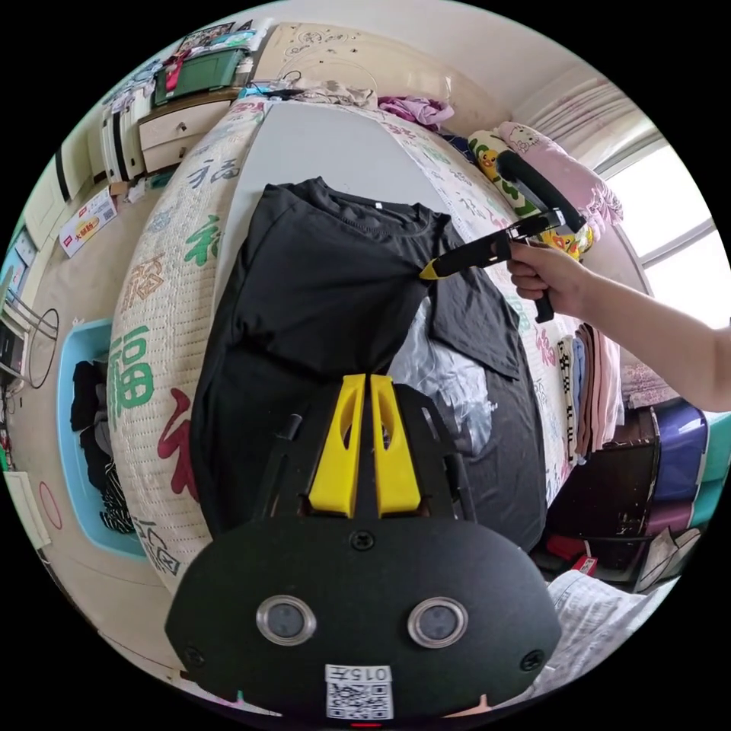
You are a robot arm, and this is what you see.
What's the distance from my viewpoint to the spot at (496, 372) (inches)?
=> 12.2
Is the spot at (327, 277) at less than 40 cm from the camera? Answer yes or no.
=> Yes
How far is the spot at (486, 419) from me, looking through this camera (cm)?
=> 27.4
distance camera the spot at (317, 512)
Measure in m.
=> 0.059
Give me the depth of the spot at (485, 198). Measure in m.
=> 0.639
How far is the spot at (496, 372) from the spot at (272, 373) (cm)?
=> 32.0
